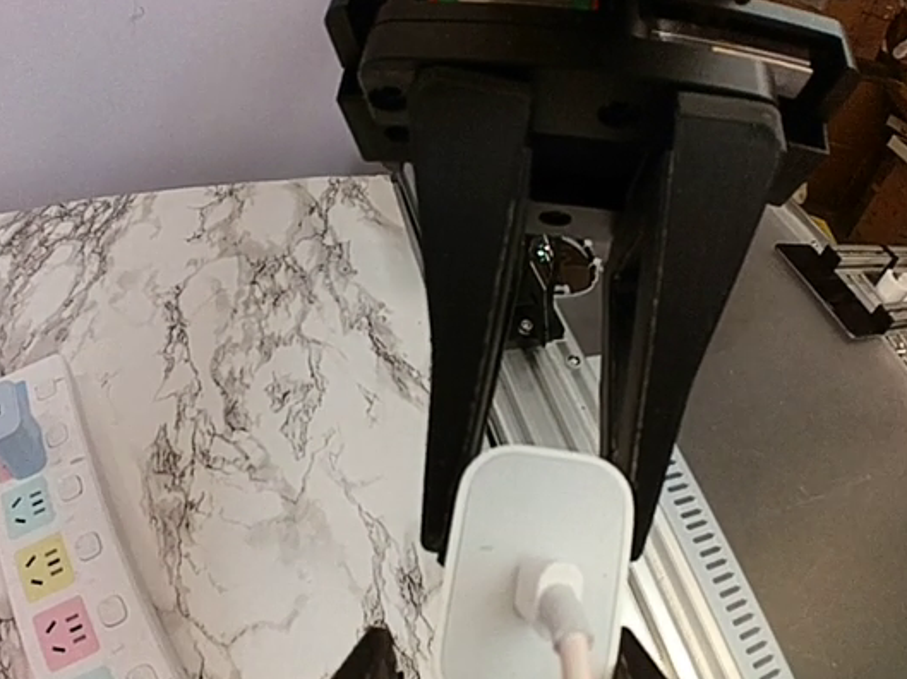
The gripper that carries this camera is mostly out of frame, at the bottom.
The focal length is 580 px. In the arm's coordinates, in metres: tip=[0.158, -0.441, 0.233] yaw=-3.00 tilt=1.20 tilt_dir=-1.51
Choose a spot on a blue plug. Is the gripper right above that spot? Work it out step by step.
Blue plug: pixel (11, 429)
Spot straight below the gripper: (501, 656)
Error right in the image ≈ -0.249 m
Error up in the image ≈ 0.112 m
Image right, in the arm's axes = (cos(yaw), sin(yaw)) = (cos(-3.00), sin(-3.00)) = (-0.990, -0.141)
Image up, in the arm's axes = (-sin(yaw), cos(yaw)) = (0.141, -0.990)
Move = error right × image right + error up × image up = -0.249 × (-0.990, -0.141) + 0.112 × (0.141, -0.990) = (0.262, -0.076) m
Goal = tip + move = (0.158, -0.441) + (0.262, -0.076) = (0.420, -0.517) m
Length of the move = √(0.262² + (-0.076)²) = 0.273 m
Lined up (within 0.02 m)? 0.273 ≥ 0.02, so no
